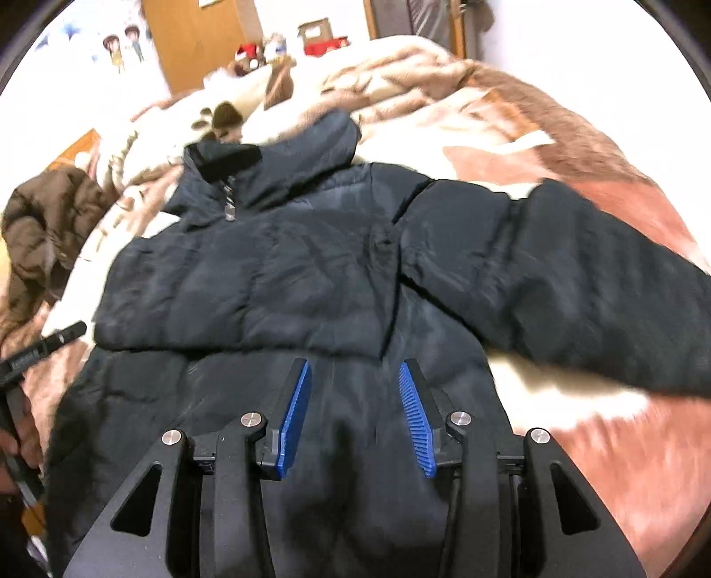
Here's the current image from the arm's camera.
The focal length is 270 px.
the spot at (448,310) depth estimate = 19 centimeters
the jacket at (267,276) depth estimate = 21 centimeters
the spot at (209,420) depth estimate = 17 centimeters
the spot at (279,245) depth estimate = 22 centimeters
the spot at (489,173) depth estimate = 29 centimeters
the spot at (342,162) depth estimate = 27 centimeters
